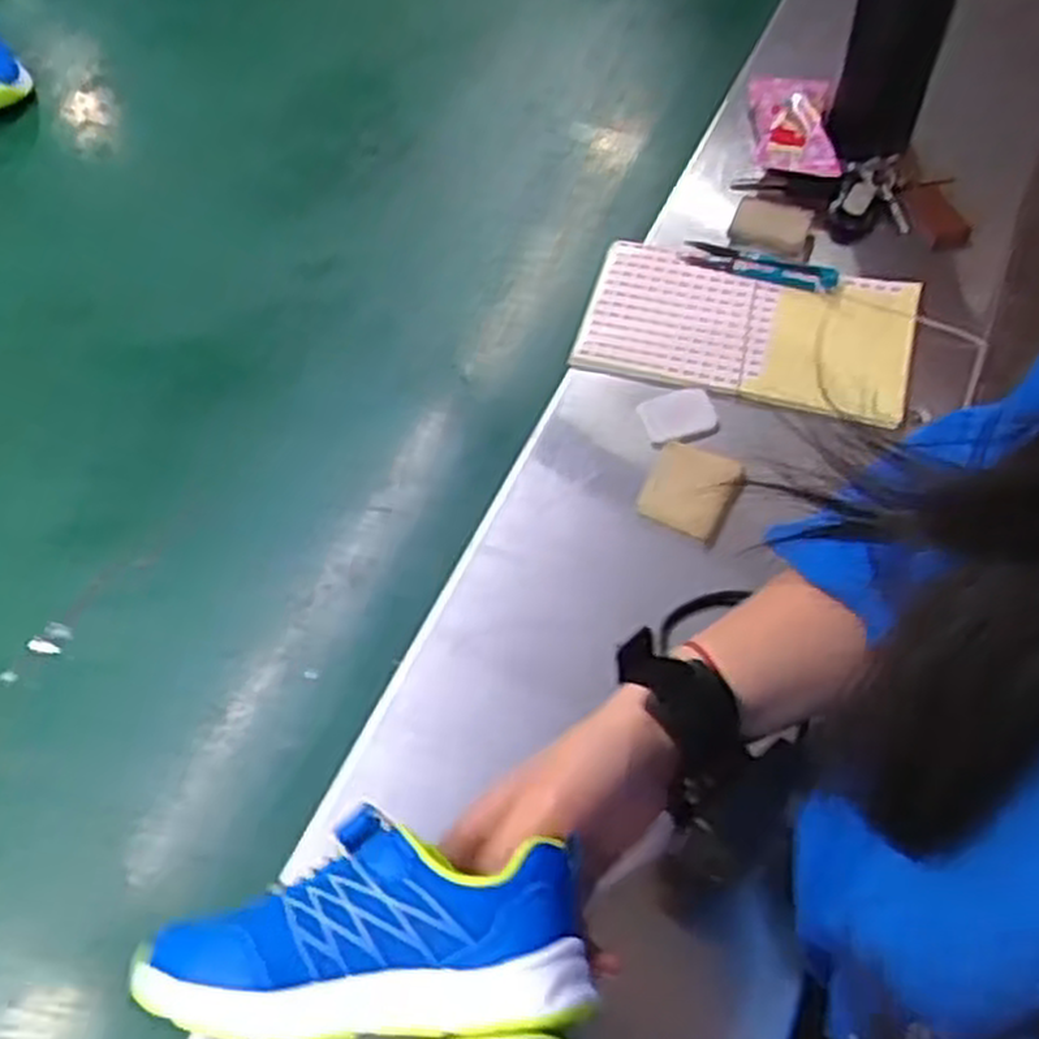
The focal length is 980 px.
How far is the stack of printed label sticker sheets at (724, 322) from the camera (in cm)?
65.8
